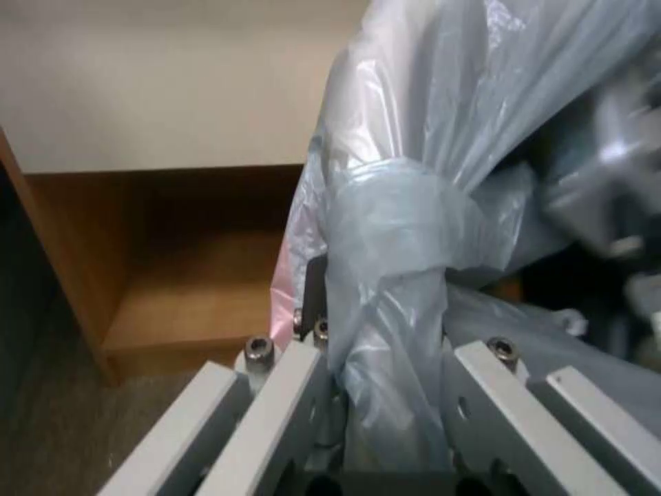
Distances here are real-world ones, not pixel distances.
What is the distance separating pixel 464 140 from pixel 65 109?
341mm

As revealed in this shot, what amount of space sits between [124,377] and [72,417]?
0.245 ft

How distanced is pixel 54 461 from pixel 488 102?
0.61 m

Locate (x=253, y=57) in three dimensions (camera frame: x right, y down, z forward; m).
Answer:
(-0.067, -0.123, 0.288)

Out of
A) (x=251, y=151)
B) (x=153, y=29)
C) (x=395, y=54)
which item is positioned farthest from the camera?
(x=251, y=151)

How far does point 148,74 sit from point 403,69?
0.26 m

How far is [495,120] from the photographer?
4.82 inches

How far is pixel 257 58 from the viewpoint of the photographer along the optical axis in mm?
289

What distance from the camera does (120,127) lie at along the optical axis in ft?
1.01

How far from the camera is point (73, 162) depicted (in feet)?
1.06

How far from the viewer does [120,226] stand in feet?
1.81

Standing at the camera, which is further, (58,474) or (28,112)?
(58,474)

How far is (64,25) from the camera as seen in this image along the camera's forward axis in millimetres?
266

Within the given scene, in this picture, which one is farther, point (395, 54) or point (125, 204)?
point (125, 204)

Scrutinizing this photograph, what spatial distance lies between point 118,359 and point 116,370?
0.03m

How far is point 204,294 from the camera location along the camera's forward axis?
55.2 cm

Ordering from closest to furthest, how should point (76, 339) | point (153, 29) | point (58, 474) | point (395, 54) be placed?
point (395, 54) < point (153, 29) < point (58, 474) < point (76, 339)

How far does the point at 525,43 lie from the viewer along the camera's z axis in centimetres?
12.1

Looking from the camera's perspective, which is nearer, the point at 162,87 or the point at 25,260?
the point at 162,87

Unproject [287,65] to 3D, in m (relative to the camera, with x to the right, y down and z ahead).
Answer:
(-0.038, -0.120, 0.296)

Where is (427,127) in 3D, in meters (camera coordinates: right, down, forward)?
(0.035, -0.032, 0.120)

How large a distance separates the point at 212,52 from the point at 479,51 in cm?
23.5

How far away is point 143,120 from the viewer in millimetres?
307
